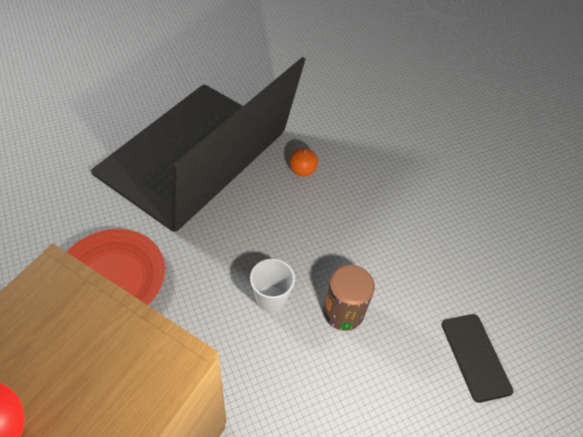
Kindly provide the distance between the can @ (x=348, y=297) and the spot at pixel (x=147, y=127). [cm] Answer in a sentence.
In the real scene, the can @ (x=348, y=297) and the spot at pixel (x=147, y=127) are separated by 62.2 centimeters, point to point.
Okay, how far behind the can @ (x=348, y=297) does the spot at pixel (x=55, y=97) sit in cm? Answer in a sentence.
Subtracting the depth of the can @ (x=348, y=297) from that of the spot at pixel (x=55, y=97) gives 37.8 centimeters.
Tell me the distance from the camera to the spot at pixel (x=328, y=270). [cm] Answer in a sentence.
From where the picture was taken, the spot at pixel (x=328, y=270) is about 103.0 centimeters away.
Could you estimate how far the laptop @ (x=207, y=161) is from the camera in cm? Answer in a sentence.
As far as I can tell, the laptop @ (x=207, y=161) is 95.5 centimeters from the camera.
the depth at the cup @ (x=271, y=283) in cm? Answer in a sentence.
The distance from the camera to the cup @ (x=271, y=283) is 99.3 centimeters.
